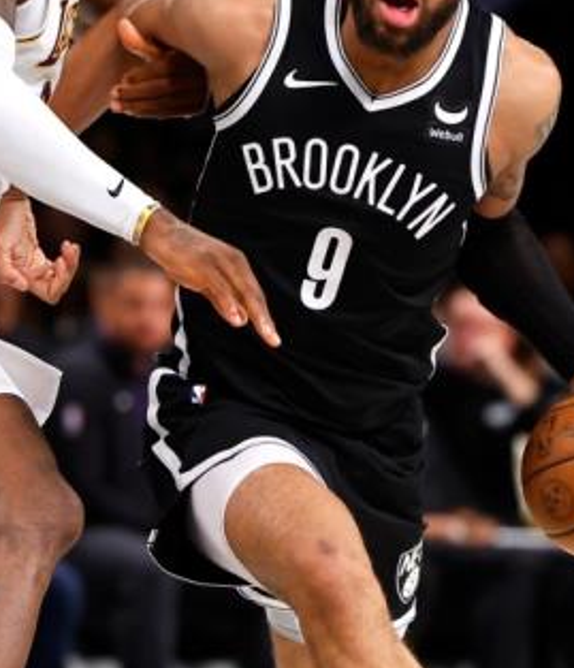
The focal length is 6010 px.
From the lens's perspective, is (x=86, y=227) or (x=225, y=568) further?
(x=86, y=227)

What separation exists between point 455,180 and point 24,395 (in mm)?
1015

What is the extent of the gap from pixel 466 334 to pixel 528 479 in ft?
37.7

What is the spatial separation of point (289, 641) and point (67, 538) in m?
1.28

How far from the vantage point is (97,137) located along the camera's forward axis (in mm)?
26432

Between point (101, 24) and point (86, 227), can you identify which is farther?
point (86, 227)

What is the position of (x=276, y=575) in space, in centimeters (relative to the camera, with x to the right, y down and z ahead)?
(-2, 36, 904)

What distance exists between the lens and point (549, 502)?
10094mm

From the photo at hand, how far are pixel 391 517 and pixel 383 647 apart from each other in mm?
1068

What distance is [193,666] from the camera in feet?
69.3

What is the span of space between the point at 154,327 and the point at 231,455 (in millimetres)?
10731

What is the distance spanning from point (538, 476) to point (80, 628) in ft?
34.7

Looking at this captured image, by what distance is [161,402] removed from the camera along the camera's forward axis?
1000 cm

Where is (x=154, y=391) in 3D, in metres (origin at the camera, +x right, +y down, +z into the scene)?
(-0.22, 0.10, 10.06)

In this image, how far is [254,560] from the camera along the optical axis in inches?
360

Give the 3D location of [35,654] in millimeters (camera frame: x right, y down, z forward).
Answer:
(-800, 1017, 19078)

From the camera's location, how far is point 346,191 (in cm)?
974

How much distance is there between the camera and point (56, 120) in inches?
335

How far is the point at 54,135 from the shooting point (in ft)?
27.7

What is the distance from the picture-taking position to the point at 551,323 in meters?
10.4
